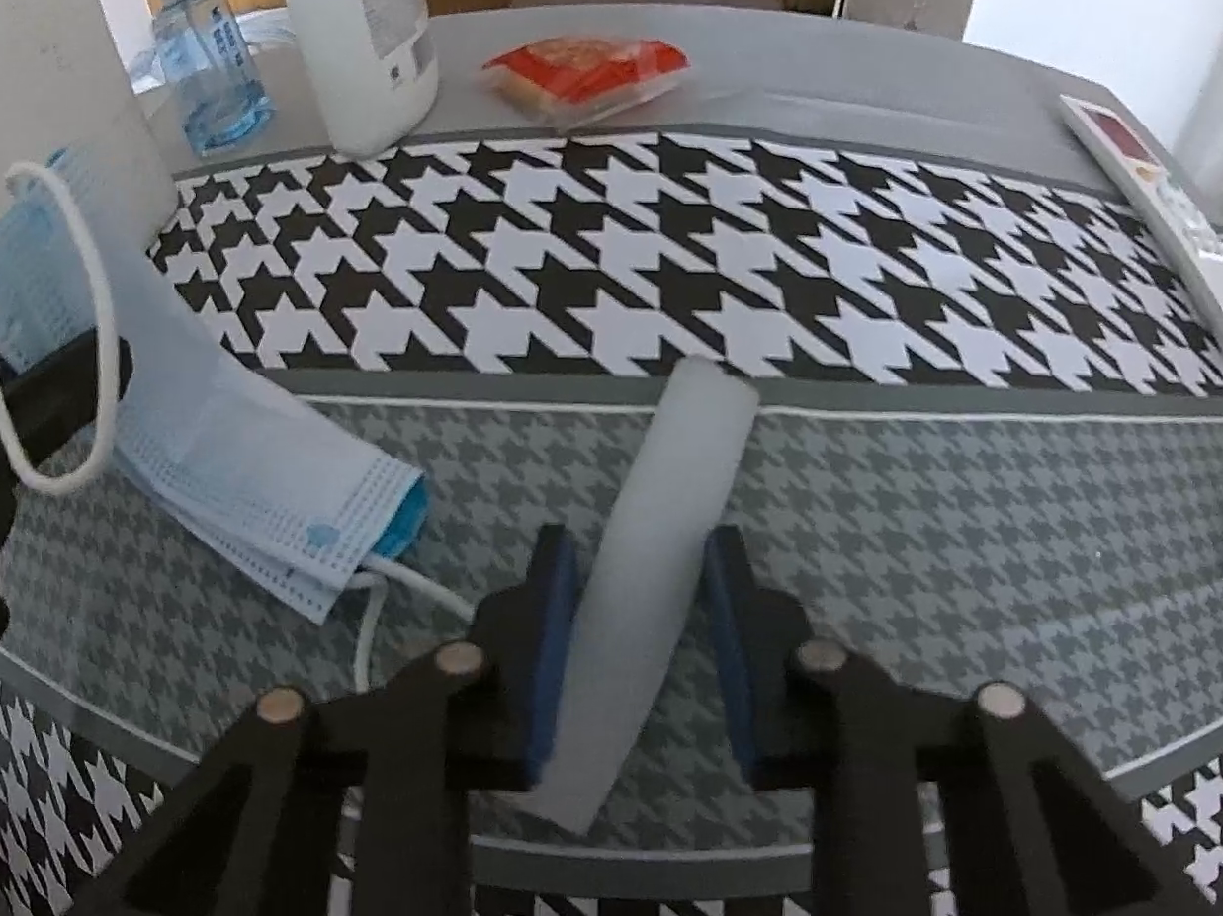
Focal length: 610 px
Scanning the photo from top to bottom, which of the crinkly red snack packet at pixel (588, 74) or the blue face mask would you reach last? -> the blue face mask
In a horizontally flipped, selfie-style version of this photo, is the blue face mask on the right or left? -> right
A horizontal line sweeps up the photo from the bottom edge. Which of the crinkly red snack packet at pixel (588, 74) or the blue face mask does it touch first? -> the blue face mask
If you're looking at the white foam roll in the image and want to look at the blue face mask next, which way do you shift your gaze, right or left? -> left
